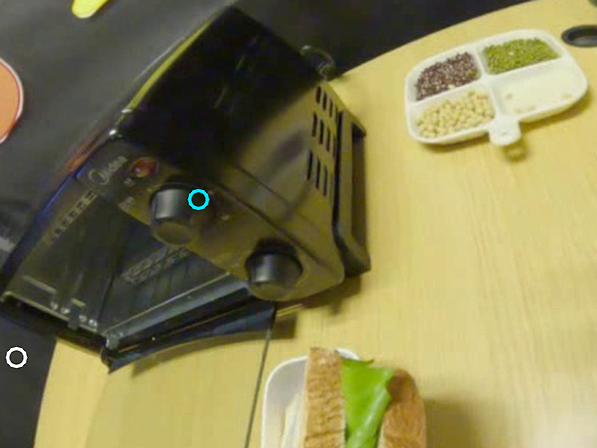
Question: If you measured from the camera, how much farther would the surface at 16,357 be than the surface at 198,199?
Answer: 48.1 centimeters behind.

